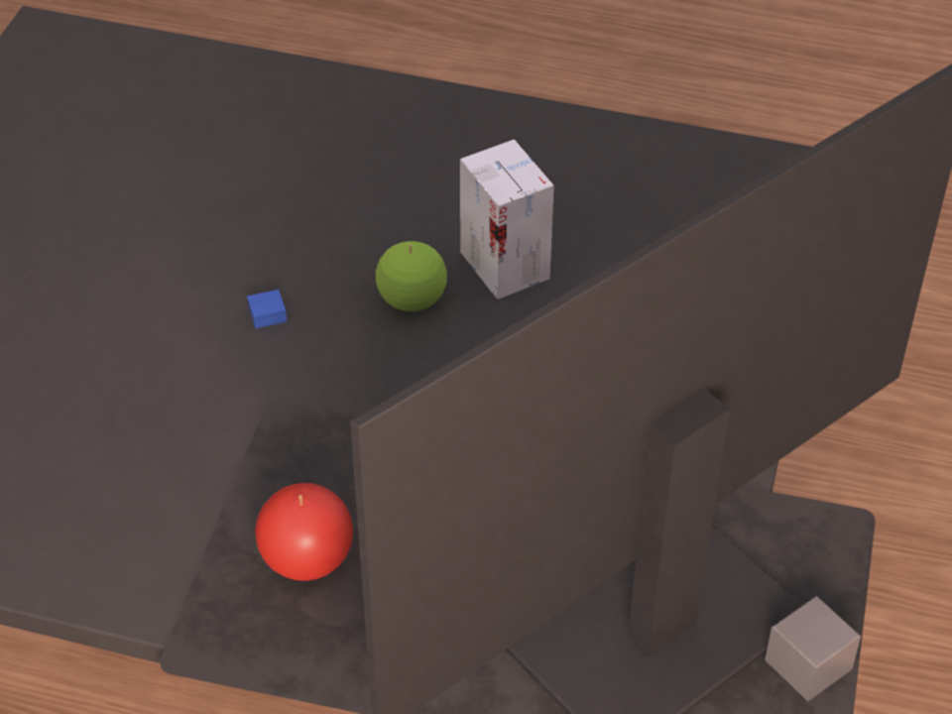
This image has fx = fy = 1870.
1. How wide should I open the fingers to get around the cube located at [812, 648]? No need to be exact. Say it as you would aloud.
Seven centimetres
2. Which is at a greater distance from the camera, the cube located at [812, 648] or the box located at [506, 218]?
The box
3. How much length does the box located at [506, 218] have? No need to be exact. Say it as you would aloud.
Fifteen centimetres
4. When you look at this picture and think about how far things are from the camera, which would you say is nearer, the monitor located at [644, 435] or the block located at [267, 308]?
The monitor
